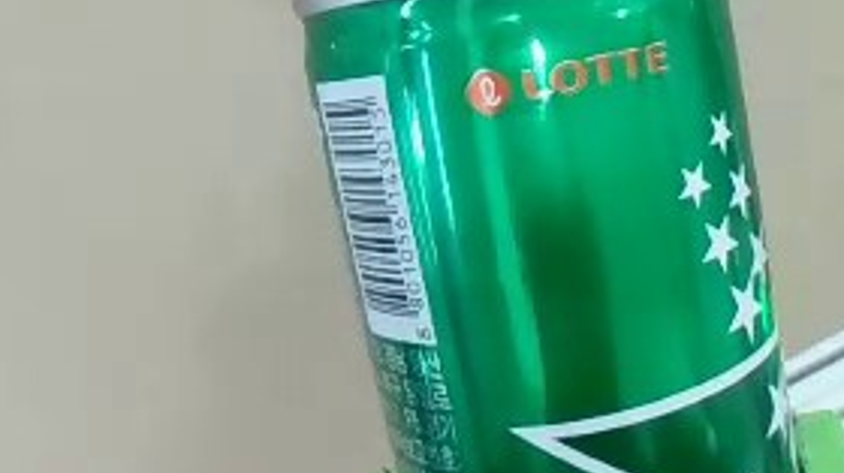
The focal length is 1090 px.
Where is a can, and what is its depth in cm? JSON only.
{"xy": [571, 393], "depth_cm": 10.9}
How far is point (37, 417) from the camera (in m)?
0.309
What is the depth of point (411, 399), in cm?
11.5
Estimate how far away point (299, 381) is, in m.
0.327
